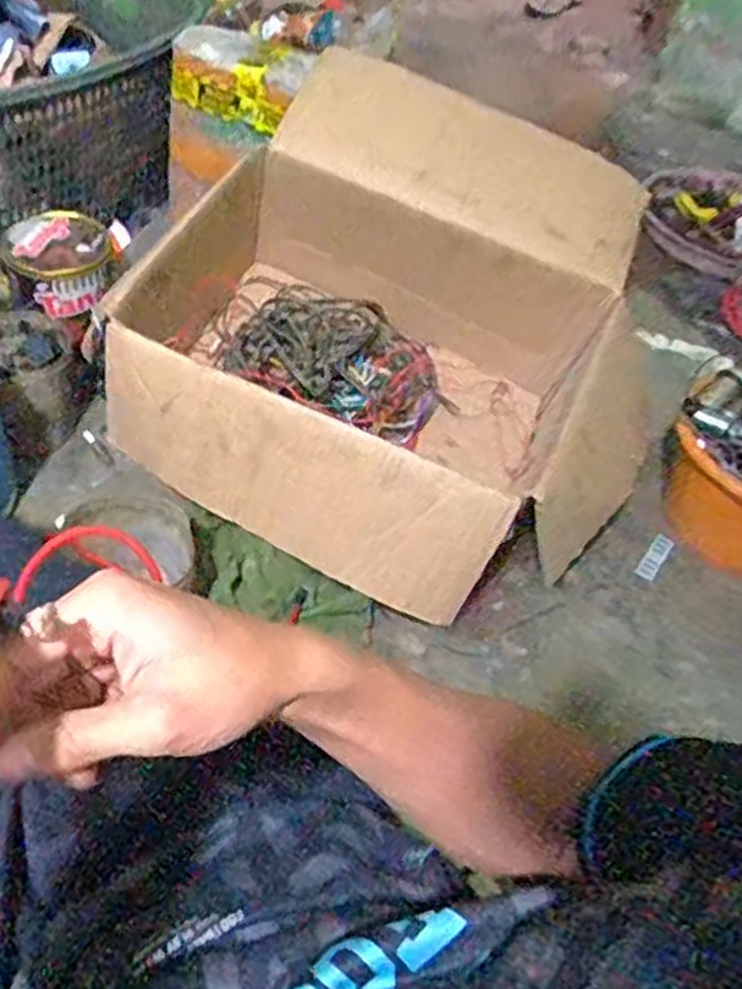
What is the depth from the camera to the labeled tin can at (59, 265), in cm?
114.7
